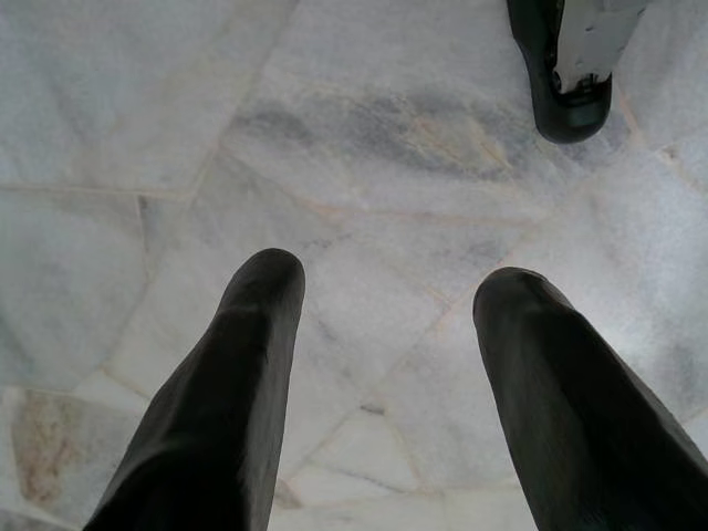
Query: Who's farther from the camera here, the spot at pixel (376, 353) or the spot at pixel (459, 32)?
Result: The spot at pixel (376, 353).
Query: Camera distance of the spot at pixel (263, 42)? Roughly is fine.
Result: 46 centimetres.
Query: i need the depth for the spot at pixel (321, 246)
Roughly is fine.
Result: 53 centimetres.
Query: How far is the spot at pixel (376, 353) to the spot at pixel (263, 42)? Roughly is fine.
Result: 38 centimetres.
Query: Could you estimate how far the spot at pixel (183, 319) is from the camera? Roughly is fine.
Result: 61 centimetres.
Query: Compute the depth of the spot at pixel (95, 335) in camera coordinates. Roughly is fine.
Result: 64 centimetres.
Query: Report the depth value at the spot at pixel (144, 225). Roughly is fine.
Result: 56 centimetres.
